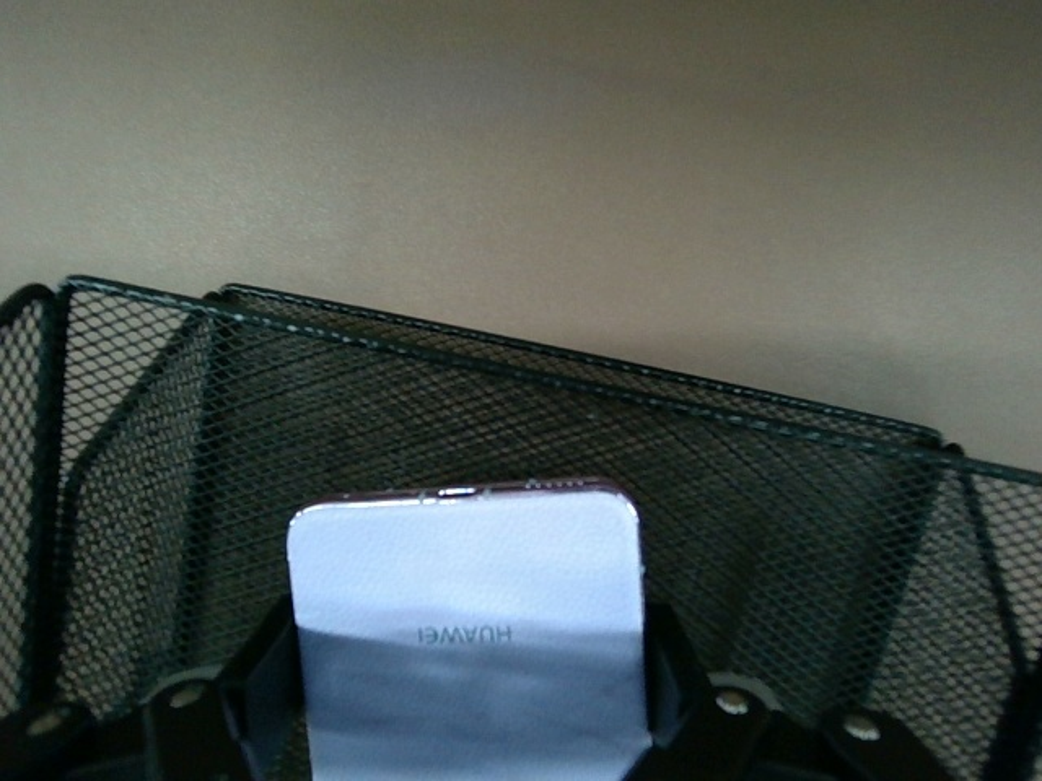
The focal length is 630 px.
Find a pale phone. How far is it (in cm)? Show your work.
Position in the image: (468, 614)
Endpoints: (302, 646), (642, 627)
Apparent span = √((642 − 302)² + (646 − 627)²) = 341 px
Real span ≈ 6.9 cm
Distance = focal length × real span ÷ apparent span = 630 × 6.9 ÷ 341 = 12.7 cm
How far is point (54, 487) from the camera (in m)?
0.143
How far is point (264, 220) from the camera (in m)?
0.201
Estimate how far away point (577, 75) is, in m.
0.193
